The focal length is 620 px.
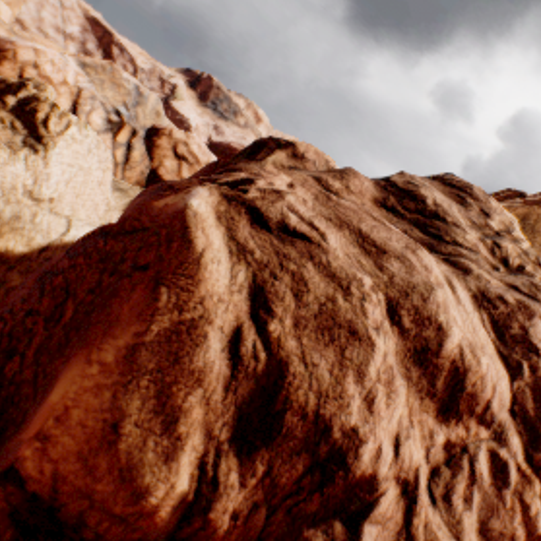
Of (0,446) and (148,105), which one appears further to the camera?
(148,105)

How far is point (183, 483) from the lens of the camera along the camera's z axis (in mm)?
9793

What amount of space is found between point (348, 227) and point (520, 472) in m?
6.70

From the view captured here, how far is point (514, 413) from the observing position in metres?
14.6

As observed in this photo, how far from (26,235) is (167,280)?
12406 millimetres

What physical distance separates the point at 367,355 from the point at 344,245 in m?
2.93

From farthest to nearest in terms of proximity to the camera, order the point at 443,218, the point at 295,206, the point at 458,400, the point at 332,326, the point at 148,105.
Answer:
the point at 148,105 → the point at 443,218 → the point at 295,206 → the point at 458,400 → the point at 332,326

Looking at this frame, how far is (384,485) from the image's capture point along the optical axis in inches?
454

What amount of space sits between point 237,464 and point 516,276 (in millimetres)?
11389

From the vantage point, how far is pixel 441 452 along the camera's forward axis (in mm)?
13088

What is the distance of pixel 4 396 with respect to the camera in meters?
11.7

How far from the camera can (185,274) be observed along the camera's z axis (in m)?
11.0

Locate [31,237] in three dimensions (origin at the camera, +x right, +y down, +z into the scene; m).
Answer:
(-7.81, -1.28, 21.69)

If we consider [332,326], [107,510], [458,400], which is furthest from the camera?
[458,400]

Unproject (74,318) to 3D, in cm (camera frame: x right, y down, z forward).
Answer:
(-348, 77, 1199)

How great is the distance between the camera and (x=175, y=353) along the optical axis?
10.4 m

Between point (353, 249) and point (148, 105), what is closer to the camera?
point (353, 249)

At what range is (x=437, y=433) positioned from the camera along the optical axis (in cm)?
1294

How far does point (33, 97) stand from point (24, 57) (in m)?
20.3

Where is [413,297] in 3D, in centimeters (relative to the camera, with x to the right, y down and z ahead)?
(315, 52, 1341)

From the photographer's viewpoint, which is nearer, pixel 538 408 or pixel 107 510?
pixel 107 510

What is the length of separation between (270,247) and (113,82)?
133 feet

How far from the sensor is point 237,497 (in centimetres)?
1016
